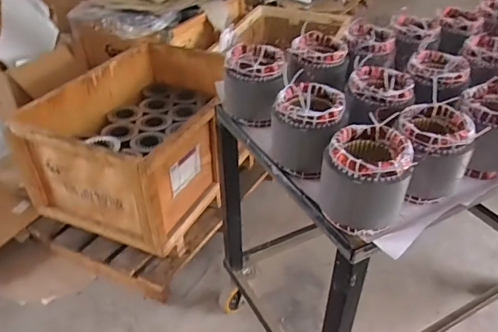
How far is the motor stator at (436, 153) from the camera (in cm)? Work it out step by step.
Opposite edges: (435, 103), (435, 201)
Physical span ≈ 19.8 cm
Span in pixels = 201 - 103 = 98 px
Focal length ≈ 430 px
Distance = focal length × physical span / span in pixels = 430 × 19.8 / 98 = 86.9 cm
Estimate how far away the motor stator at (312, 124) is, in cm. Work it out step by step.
Opposite edges: (307, 82), (307, 178)
Physical span ≈ 20.3 cm
Span in pixels = 178 - 82 = 96 px
Distance = focal length × physical span / span in pixels = 430 × 20.3 / 96 = 90.9 cm
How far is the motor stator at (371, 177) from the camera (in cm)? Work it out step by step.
Opposite edges: (365, 125), (365, 230)
Physical span ≈ 19.1 cm
Span in pixels = 230 - 125 = 105 px
Distance = focal length × physical span / span in pixels = 430 × 19.1 / 105 = 78.2 cm
